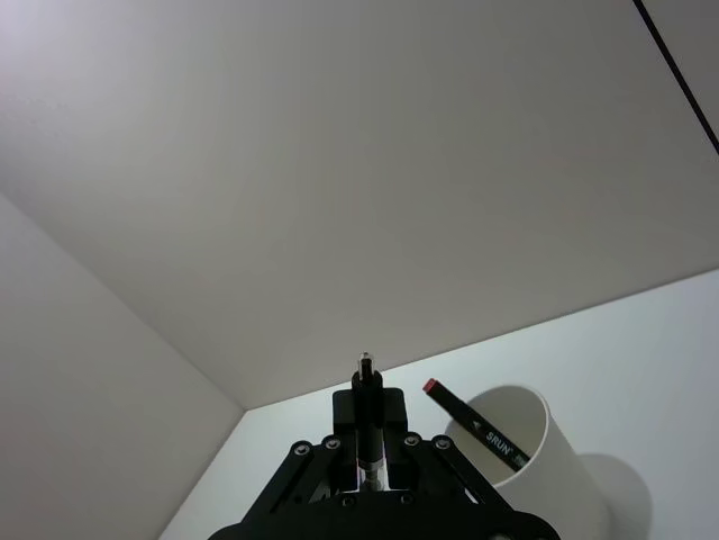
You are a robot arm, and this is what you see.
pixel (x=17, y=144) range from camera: 0.734 m
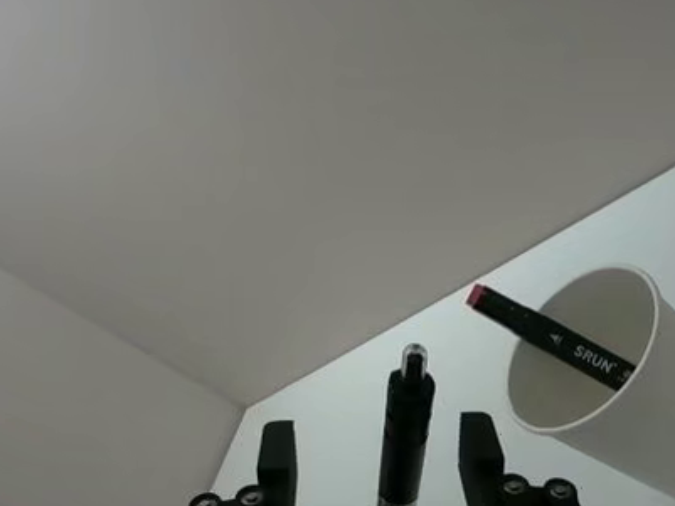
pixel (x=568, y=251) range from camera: 0.567 m
